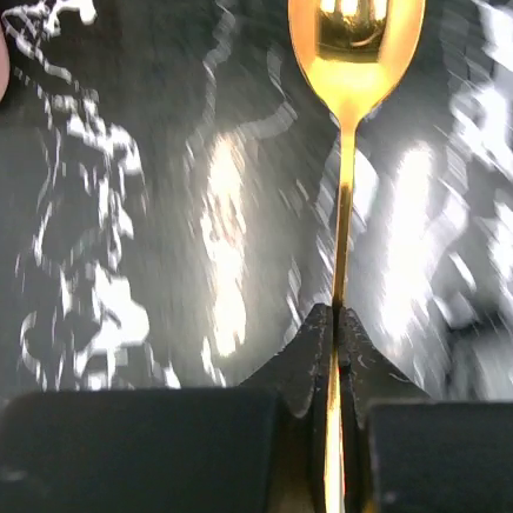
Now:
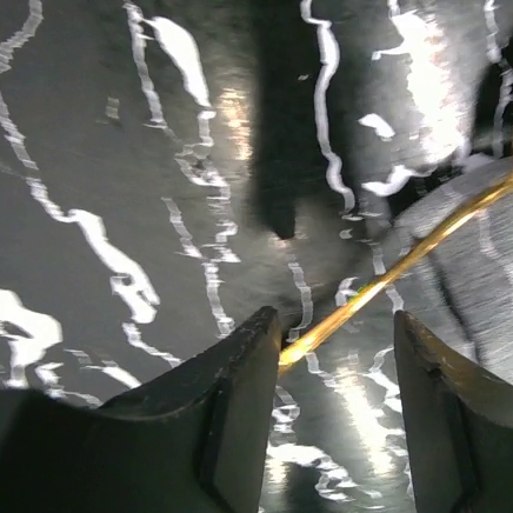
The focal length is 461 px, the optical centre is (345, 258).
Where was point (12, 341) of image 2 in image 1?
[102, 326]
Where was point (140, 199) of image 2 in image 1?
[277, 258]
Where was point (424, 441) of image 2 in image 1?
on the gripper
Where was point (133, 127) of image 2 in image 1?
[302, 210]
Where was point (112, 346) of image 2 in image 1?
[183, 358]
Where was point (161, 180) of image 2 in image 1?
[300, 251]
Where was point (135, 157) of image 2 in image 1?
[292, 229]
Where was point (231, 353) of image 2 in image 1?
on the gripper
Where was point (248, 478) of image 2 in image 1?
on the gripper
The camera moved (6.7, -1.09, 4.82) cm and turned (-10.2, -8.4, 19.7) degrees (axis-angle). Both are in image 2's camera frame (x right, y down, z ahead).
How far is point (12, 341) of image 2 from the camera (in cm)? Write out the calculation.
Match in image 1: (102, 326)
Lens distortion: small
Corrected for the turn = (102, 326) rotated by (10.2, 8.4, -19.7) degrees = (206, 304)
Parallax in x = 206 - 12 = 194 px
Pixels from centre = 206 - 345 = -139 px
Depth = (focal length · move right - pixels from centre · move ahead) / parallax = (461 · 6.7 - (-139) · 4.82) / 194 = (3088.7 - (-669.98)) / 194 = 3758.68 / 194 = 19.4 cm
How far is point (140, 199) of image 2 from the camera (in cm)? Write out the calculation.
Match in image 1: (277, 258)
Lens distortion: small
Corrected for the turn = (277, 258) rotated by (10.2, 8.4, -19.7) degrees = (333, 189)
Parallax in x = 333 - 140 = 193 px
Pixels from centre = 333 - 345 = -12 px
Depth = (focal length · move right - pixels from centre · move ahead) / parallax = (461 · 6.7 - (-12) · 4.82) / 193 = (3088.7 - (-57.84)) / 193 = 3146.54 / 193 = 16.3 cm
